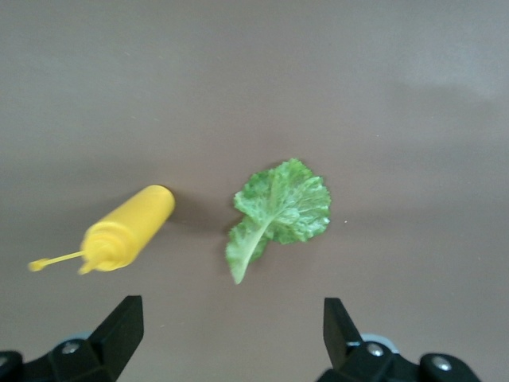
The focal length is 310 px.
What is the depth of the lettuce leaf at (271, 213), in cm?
40.9
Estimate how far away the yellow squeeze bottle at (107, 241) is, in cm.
29.8
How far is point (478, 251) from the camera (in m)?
0.428
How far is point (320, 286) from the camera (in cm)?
44.7
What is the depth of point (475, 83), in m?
0.370
